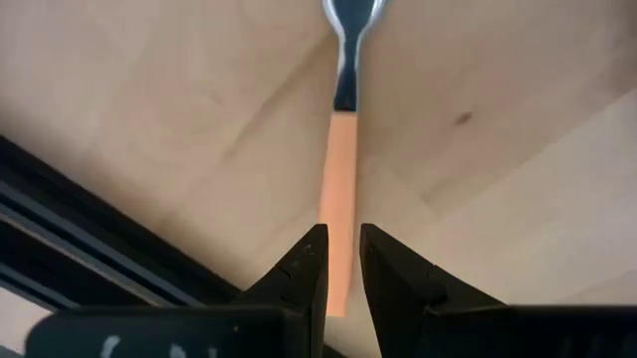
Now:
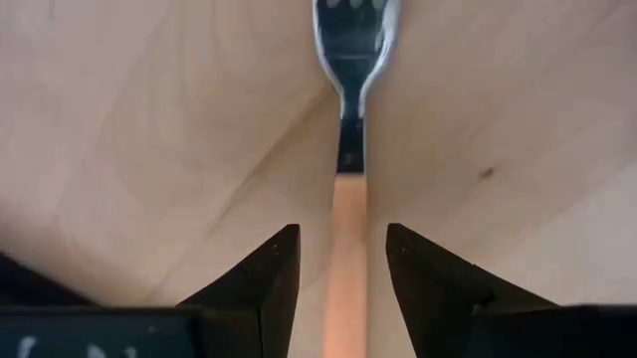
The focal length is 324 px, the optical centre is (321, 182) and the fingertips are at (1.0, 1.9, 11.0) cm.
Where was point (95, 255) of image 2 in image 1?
[127, 175]
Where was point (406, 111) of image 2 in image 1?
[398, 56]
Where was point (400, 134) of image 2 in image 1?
[392, 77]
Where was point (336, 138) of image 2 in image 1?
[336, 78]
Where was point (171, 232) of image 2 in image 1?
[192, 157]
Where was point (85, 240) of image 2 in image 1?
[120, 161]
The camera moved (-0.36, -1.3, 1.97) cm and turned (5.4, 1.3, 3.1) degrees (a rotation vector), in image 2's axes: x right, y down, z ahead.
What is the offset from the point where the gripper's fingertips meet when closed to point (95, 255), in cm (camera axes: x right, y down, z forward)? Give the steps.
Match in image 1: (127, 175)
Lens distortion: small
With the camera's turn undone = (127, 175) rotated by (-5.4, -1.3, -3.1) degrees = (117, 217)
Disparity in y = 217 - 255 = -38 px
Pixels from centre = 217 - 182 = 35 px
Depth = (focal length * move down - pixels from centre * move ahead) / disparity = (324 * (-1.3) - 35 * 1.97) / (-38) = (-421.2 - 68.95) / (-38) = -490.15 / (-38) = 12.9 cm
Right of the camera = (x - centre x) * depth / focal length = (95 - 321) * 12.9 / 324 = -9.0 cm
Down from the camera = (y - centre y) * depth / focal length = (255 - 182) * 12.9 / 324 = 2.9 cm
From the fingertips = (right, down, depth) - fingertips = (-9.0, 2.9, 12.9) - (1.0, 1.9, 11.0) = (-10.0, 1.0, 1.9) cm
Would closing now pinch that exact spot? no
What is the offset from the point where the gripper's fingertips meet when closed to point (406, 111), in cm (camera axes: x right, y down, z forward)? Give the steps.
Match in image 1: (398, 56)
Lens distortion: small
With the camera's turn undone = (398, 56) rotated by (-5.4, -1.3, -3.1) degrees = (382, 87)
Disparity in x = 382 - 406 = -24 px
Pixels from centre = 382 - 321 = 61 px
Depth = (focal length * move right - pixels from centre * move ahead) / disparity = (324 * (-0.36) - 61 * 1.97) / (-24) = (-116.64 - 120.17) / (-24) = -236.81 / (-24) = 9.9 cm
Right of the camera = (x - centre x) * depth / focal length = (406 - 321) * 9.9 / 324 = 2.6 cm
Down from the camera = (y - centre y) * depth / focal length = (111 - 182) * 9.9 / 324 = -2.2 cm
From the fingertips = (right, down, depth) - fingertips = (2.6, -2.2, 9.9) - (1.0, 1.9, 11.0) = (1.6, -4.1, -1.1) cm
Would closing now pinch that exact spot? no
